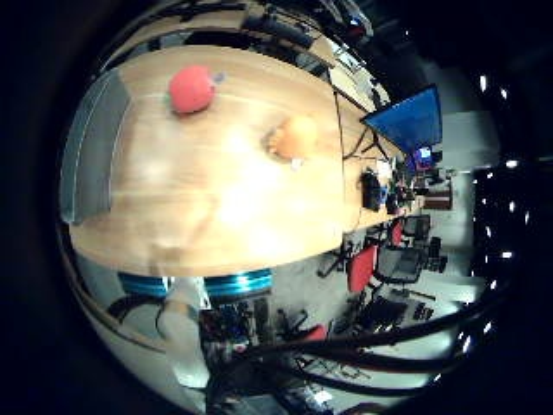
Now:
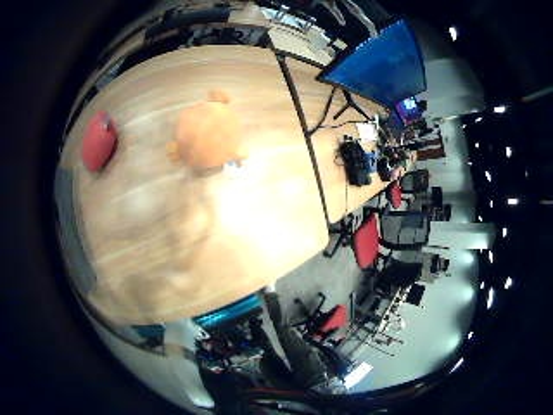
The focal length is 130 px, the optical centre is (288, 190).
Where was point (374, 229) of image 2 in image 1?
[370, 259]
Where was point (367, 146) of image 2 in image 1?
[382, 180]
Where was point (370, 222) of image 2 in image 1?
[369, 251]
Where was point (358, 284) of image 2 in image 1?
[340, 314]
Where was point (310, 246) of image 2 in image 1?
[328, 241]
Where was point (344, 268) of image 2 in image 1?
[332, 294]
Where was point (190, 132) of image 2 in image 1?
[297, 131]
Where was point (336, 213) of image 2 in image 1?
[348, 224]
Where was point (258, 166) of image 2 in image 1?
[311, 169]
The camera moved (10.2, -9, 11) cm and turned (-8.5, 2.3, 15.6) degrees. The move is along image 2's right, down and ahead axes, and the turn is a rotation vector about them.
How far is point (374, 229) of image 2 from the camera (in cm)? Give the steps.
Same point in image 1: (370, 259)
Lens distortion: too large to triangulate
Depth ≈ 110.5 cm
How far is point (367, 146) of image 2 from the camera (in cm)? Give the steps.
Same point in image 1: (382, 180)
Lens distortion: too large to triangulate
Depth ≈ 67.9 cm
